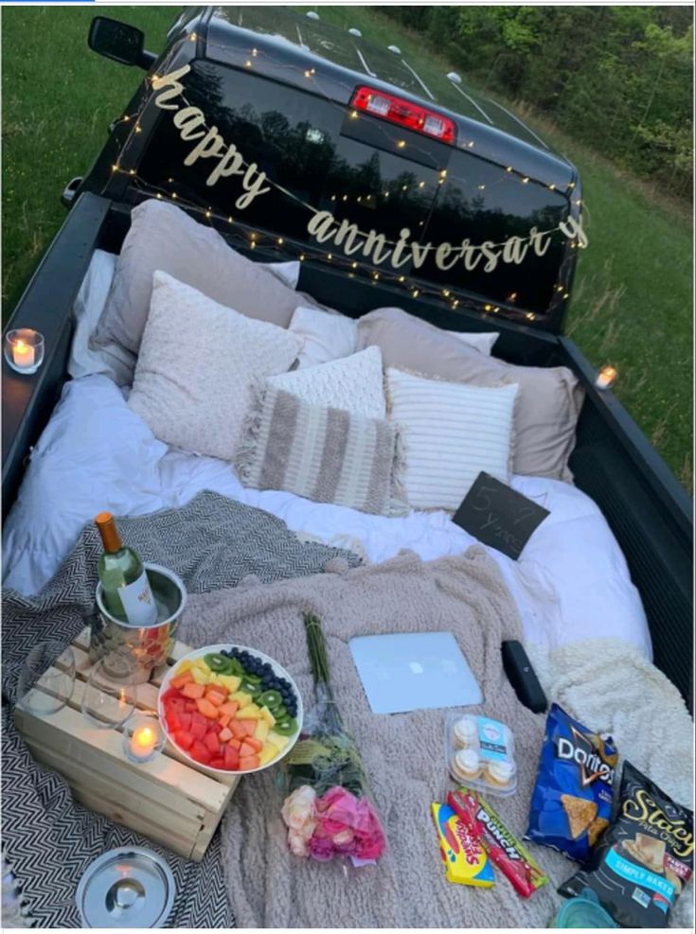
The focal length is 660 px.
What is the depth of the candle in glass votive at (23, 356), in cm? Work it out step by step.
Edges: (23, 341), (23, 369)
True size: about 5.7 cm
Size in pixels = 369 - 341 = 28 px
Distance = focal length * true size / size in pixels = 660 * 5.7 / 28 = 134.4 cm
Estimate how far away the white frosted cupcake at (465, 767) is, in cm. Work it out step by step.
Edges: (466, 748), (466, 781)
True size: about 6.4 cm
Size in pixels = 781 - 748 = 33 px
Distance = focal length * true size / size in pixels = 660 * 6.4 / 33 = 128.0 cm
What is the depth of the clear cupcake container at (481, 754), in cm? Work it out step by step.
Edges: (481, 715), (481, 792)
True size: about 15.6 cm
Size in pixels = 792 - 715 = 77 px
Distance = focal length * true size / size in pixels = 660 * 15.6 / 77 = 133.7 cm
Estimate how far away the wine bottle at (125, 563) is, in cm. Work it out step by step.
Edges: (101, 513), (137, 626)
True size: about 19.9 cm
Size in pixels = sqrt((137 - 101)^2 + (626 - 513)^2) = 119 px
Distance = focal length * true size / size in pixels = 660 * 19.9 / 119 = 110.4 cm
